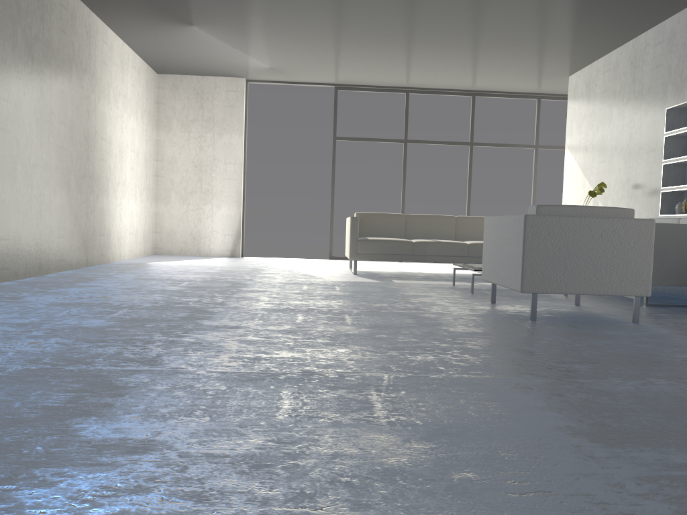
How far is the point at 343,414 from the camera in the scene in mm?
1561

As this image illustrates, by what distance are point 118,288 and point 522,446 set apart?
3493 mm

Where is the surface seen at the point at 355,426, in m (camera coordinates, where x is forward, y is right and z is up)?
(1.48, 0.03, -0.42)

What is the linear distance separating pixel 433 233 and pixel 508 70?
242 cm

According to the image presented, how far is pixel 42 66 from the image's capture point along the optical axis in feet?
15.8

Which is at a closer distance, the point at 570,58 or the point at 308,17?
the point at 308,17

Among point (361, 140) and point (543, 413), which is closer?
point (543, 413)

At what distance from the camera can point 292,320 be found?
3.07 metres

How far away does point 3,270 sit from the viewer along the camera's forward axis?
169 inches

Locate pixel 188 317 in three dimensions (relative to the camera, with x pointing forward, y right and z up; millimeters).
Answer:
(3042, -791, -307)

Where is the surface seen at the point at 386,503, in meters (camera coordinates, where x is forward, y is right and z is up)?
(1.07, 0.08, -0.44)

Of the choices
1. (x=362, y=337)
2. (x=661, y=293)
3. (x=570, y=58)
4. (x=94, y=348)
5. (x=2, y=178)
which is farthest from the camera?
(x=570, y=58)

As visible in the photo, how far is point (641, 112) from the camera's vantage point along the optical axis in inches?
231

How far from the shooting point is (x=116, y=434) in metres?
1.36

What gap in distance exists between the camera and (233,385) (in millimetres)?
1800

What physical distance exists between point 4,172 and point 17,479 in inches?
149

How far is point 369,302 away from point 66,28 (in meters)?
3.72

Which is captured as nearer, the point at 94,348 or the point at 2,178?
the point at 94,348

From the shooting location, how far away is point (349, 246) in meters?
6.12

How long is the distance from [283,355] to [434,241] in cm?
409

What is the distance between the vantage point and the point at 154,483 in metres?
1.11

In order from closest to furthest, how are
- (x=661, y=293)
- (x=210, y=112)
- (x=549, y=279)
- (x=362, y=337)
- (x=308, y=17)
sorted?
(x=362, y=337) < (x=549, y=279) < (x=661, y=293) < (x=308, y=17) < (x=210, y=112)

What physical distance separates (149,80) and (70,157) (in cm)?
284
